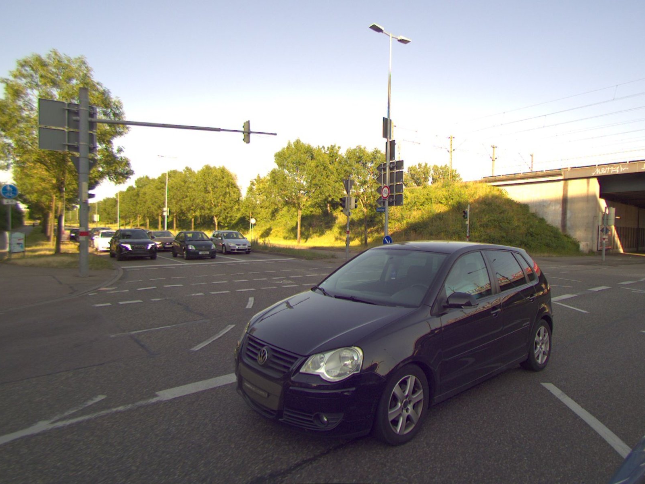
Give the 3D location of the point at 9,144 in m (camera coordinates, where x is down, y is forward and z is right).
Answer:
(-4.46, 19.39, -14.78)

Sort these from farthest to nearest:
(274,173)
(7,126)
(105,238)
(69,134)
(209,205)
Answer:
1. (209,205)
2. (274,173)
3. (105,238)
4. (7,126)
5. (69,134)

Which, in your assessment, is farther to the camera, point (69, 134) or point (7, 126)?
point (7, 126)

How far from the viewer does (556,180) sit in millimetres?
34339

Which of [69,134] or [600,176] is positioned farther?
[600,176]

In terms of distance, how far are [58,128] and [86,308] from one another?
8.33 m

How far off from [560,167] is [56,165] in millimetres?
37336

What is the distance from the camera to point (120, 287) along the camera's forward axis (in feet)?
38.1

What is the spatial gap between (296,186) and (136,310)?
102ft

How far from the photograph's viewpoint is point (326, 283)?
14.4ft

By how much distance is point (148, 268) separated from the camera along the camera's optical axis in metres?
16.8

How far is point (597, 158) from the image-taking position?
103 ft

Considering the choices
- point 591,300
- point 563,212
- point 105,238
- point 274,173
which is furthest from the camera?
point 274,173

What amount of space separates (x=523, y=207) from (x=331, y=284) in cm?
3667

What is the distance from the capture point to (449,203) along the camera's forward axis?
125 feet

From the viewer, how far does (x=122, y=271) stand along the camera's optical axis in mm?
15655

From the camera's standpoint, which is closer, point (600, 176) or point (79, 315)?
point (79, 315)

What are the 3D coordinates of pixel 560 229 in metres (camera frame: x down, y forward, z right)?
(-0.96, 32.32, 19.60)

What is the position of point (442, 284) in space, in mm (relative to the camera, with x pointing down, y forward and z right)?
(443, 4313, 1309)

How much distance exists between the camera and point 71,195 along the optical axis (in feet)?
139

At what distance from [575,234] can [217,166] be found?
4723 centimetres

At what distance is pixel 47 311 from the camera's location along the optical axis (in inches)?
317

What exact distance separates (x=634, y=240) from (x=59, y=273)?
4784cm
